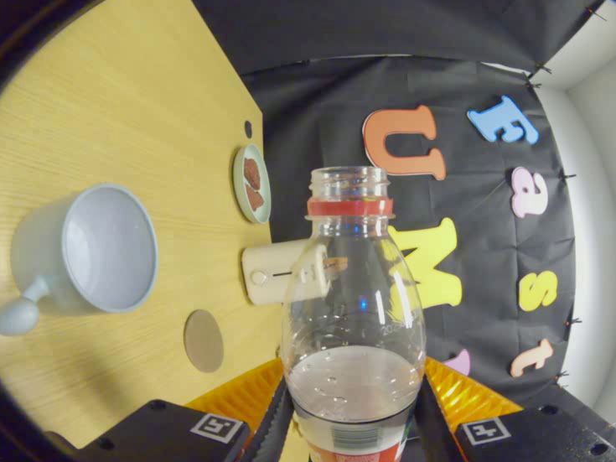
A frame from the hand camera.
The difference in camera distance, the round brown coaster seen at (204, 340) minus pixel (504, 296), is -53 centimeters.
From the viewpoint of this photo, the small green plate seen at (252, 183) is 71 centimeters away.
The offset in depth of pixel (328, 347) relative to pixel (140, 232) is -8 centimeters.
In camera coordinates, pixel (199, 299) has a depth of 38 centimeters.
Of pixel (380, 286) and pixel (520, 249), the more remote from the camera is pixel (520, 249).
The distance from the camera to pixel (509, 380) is 83 centimeters.
